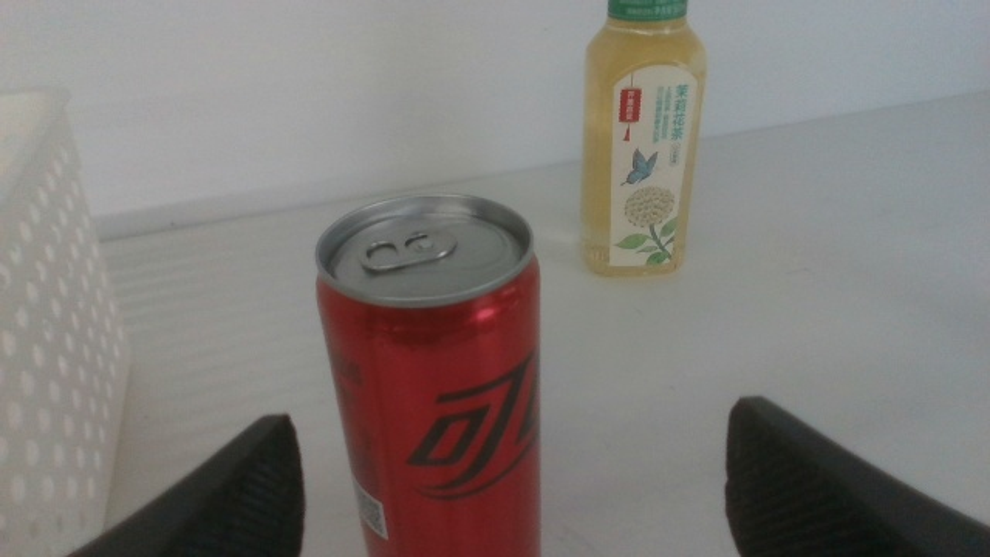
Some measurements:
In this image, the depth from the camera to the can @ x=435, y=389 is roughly 0.17 metres.
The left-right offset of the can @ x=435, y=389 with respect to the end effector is 0.02 metres left.
